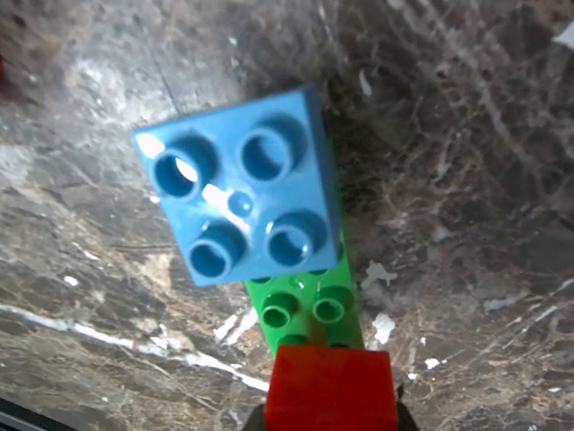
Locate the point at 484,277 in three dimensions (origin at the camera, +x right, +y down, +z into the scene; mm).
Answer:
(70, 21, 106)

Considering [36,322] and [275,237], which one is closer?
[275,237]

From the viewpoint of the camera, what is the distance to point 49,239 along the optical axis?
12.6cm

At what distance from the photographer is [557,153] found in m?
0.085

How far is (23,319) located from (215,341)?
81mm

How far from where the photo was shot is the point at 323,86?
88 mm

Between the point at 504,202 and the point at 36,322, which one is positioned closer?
the point at 504,202

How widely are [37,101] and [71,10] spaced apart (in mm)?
27

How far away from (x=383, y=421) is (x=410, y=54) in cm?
8.5

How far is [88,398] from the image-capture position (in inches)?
6.65

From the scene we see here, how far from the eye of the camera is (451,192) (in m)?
0.095

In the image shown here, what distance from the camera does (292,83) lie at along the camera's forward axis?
8.9 centimetres

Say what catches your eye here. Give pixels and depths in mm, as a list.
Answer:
- green bar (306,308): 90 mm
- red brick (331,403): 76 mm
- light blue brick (247,189): 62 mm

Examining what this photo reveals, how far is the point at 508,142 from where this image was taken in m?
0.086

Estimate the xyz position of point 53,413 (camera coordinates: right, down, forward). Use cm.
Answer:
(-12.0, 9.7, 17.9)

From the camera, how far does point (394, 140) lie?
0.299 ft

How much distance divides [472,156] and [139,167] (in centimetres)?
10.1

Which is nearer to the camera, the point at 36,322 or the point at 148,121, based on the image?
the point at 148,121
